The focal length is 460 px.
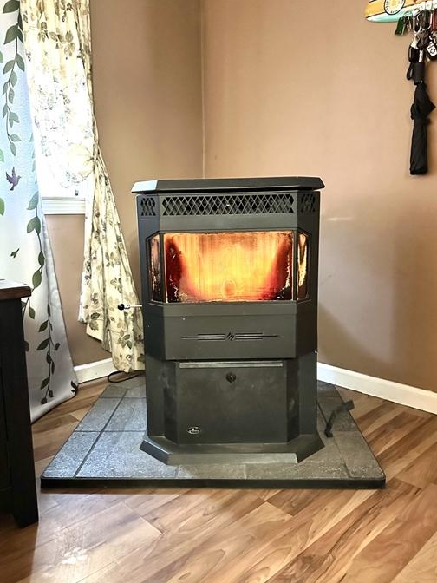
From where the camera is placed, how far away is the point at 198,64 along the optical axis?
2.60m

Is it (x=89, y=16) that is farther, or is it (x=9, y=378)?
(x=89, y=16)

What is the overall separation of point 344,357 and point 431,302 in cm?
48

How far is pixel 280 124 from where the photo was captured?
229 centimetres

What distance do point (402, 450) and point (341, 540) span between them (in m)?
0.54

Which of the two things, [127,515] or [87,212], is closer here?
[127,515]

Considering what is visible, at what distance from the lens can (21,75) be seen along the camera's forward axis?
1.78 meters

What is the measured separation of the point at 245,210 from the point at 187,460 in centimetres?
81

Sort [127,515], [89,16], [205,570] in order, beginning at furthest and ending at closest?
[89,16] > [127,515] > [205,570]

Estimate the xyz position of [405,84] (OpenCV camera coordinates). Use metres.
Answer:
(0.75, -0.83, 1.85)

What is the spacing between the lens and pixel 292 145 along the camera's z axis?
225 centimetres

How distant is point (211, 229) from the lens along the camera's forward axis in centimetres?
139

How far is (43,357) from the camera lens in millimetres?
1966

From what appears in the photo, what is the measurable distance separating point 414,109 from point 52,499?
1861 millimetres

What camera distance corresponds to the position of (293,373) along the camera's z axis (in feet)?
4.93

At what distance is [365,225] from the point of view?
204 cm

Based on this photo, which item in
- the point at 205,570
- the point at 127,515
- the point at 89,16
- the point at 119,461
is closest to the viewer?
the point at 205,570

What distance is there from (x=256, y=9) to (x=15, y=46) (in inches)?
47.9

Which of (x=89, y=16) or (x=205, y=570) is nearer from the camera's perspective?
(x=205, y=570)

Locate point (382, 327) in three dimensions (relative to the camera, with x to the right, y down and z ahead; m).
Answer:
(0.72, 0.16, 2.03)

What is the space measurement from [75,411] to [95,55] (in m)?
1.62

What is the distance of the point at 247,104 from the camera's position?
242 centimetres

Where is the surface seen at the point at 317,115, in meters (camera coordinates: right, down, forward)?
(0.46, -0.81, 2.14)
